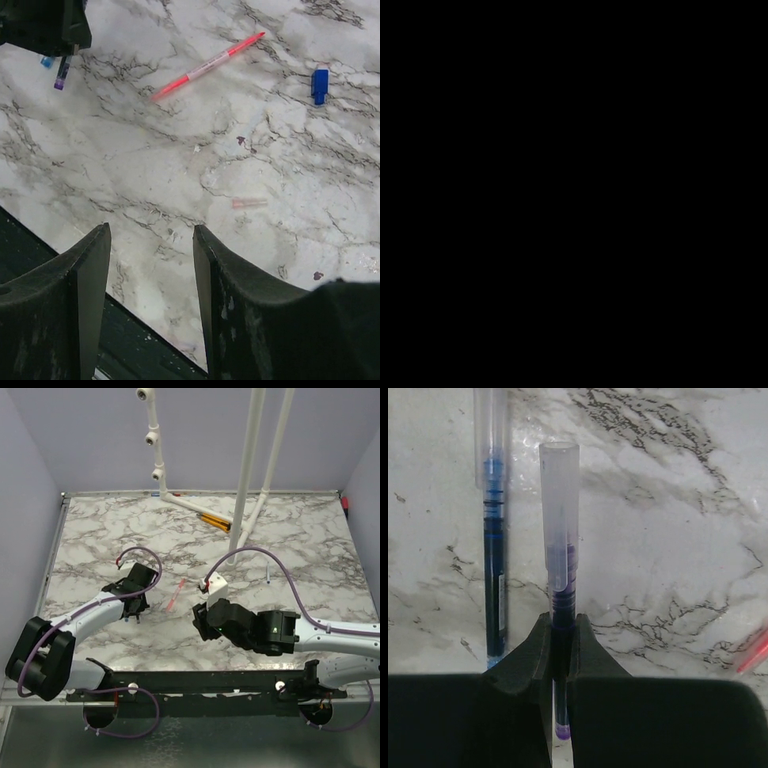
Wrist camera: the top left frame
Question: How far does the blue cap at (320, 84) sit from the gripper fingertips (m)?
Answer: approx. 0.257 meters

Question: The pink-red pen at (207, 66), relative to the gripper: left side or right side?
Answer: right

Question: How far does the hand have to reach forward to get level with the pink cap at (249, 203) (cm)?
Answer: approx. 10.9 centimeters

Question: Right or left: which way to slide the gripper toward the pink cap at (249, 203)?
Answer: right

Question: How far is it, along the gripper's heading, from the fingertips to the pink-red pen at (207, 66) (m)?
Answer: approx. 0.230 meters

